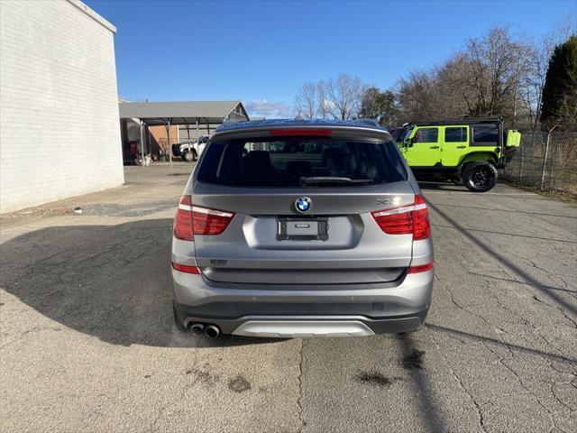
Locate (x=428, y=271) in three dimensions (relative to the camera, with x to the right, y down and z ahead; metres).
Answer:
(0.94, 0.36, 2.84)

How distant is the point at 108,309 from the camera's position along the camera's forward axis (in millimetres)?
4227

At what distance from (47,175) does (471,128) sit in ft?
41.0

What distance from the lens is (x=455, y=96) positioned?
27.8 meters

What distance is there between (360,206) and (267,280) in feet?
2.47

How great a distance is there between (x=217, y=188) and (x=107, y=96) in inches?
573

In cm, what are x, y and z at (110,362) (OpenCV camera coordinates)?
(-137, 112, 325)

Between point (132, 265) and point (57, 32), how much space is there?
32.5ft

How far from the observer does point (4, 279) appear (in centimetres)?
518

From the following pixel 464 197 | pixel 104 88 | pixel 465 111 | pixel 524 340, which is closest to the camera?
pixel 524 340

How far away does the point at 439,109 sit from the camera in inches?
1186

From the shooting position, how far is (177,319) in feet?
9.89

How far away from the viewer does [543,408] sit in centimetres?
264

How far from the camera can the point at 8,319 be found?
4.04 m

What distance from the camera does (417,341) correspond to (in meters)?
3.54

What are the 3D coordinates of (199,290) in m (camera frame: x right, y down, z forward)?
(-0.58, 0.48, 2.76)

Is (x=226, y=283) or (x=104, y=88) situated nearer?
(x=226, y=283)

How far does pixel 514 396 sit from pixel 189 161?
3147 cm

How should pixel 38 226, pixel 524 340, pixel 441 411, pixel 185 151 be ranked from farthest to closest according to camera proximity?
1. pixel 185 151
2. pixel 38 226
3. pixel 524 340
4. pixel 441 411

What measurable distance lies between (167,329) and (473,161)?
11.9 meters

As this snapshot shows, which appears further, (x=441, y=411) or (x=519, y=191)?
(x=519, y=191)

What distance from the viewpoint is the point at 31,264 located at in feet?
18.8

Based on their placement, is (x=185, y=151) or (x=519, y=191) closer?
(x=519, y=191)
